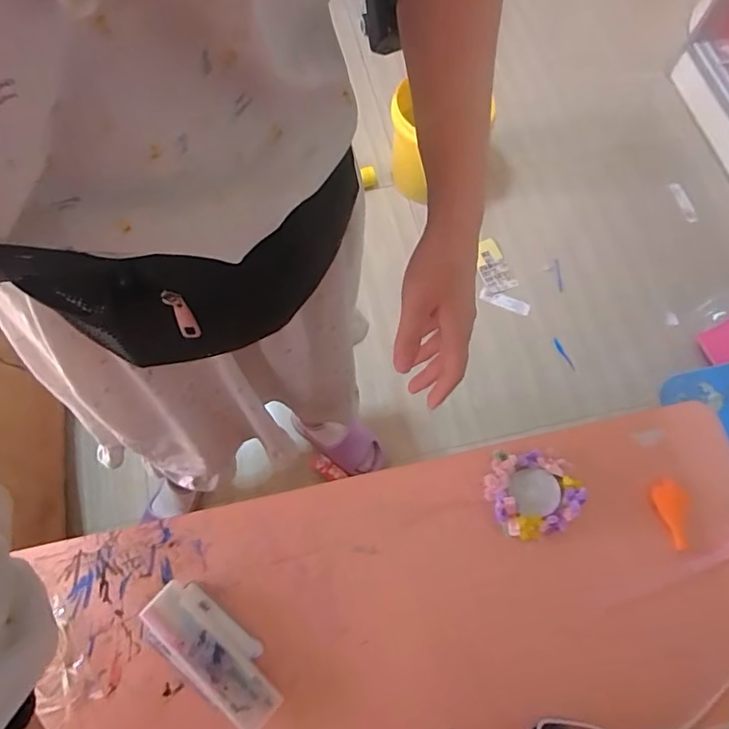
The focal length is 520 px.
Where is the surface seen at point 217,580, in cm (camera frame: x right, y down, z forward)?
(-13.7, 20.0, 48.8)

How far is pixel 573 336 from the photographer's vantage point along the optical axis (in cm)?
141.1

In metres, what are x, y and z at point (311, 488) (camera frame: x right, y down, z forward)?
(-0.052, 0.121, 0.512)

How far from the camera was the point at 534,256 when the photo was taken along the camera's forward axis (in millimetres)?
1476

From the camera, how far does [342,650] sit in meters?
0.477

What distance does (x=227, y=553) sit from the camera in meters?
0.497

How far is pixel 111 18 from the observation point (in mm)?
241

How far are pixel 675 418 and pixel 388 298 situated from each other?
36.15 inches

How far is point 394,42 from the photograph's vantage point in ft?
1.256

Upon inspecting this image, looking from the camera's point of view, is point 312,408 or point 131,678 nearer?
point 131,678

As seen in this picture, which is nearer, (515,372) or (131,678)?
(131,678)

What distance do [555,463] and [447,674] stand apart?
217mm

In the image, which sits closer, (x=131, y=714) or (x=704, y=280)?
(x=131, y=714)

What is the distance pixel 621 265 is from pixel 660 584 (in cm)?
119.6

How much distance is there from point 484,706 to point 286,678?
0.175m

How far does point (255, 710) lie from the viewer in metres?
0.437

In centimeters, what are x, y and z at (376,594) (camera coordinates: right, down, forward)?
(1.1, 21.3, 48.7)

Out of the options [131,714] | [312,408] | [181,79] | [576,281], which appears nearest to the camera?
[181,79]

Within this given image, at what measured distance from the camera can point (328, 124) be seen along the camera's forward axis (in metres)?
0.331

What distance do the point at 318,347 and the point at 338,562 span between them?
24.5 cm

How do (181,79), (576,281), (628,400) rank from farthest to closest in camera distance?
1. (576,281)
2. (628,400)
3. (181,79)

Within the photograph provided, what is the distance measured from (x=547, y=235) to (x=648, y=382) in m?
0.496

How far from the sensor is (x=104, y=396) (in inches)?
19.48
